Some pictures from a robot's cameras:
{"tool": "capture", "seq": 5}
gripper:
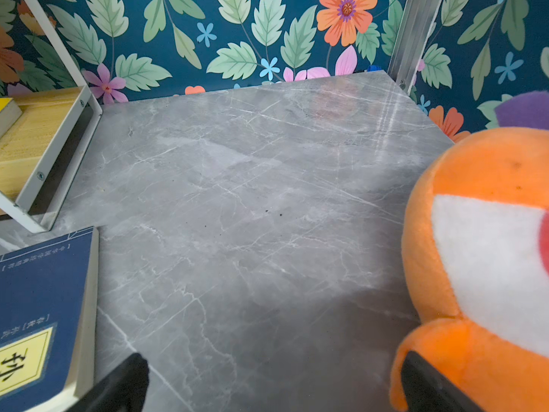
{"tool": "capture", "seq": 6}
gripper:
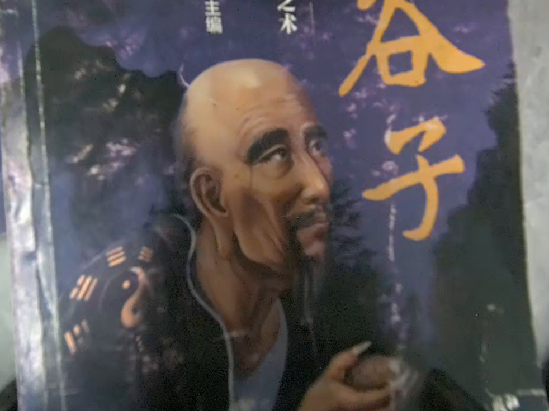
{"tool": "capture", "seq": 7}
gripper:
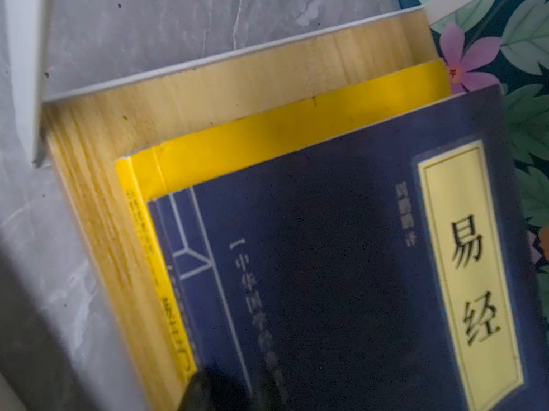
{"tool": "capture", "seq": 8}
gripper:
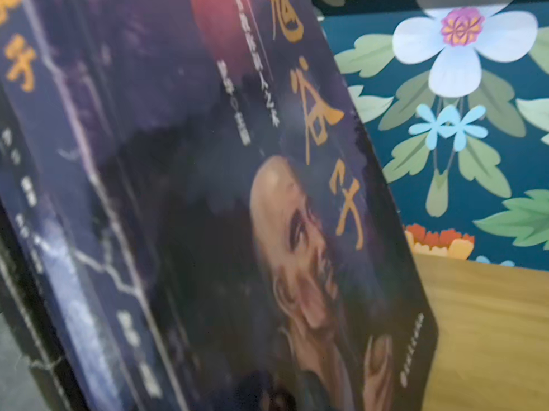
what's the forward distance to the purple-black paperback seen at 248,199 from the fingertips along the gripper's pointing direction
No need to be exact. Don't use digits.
Twenty-eight millimetres.
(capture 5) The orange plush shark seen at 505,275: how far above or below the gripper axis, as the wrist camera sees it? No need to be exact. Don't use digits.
Twenty-two millimetres up.
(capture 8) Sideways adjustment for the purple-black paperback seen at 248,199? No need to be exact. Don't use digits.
Seven millimetres to the right.
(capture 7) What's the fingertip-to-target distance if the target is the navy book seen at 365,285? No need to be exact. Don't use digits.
Fifty millimetres.
